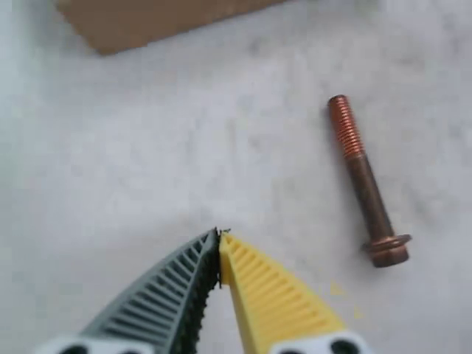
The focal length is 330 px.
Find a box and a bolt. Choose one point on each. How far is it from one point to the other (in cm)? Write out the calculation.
Box: at (148, 18), depth ~ 14.3 cm
Bolt: at (369, 181), depth ~ 14.4 cm
Offset across the image ~ 11.8 cm
Depth offset = 14.4 - 14.3 = 0.1 cm
Straight-line distance = sqrt(offset across the image**2 + depth offset**2) = sqrt(11.8**2 + 0.1**2) = 11.8 cm
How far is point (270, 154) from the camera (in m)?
0.156
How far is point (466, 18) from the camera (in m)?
0.165
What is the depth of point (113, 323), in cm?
8.3
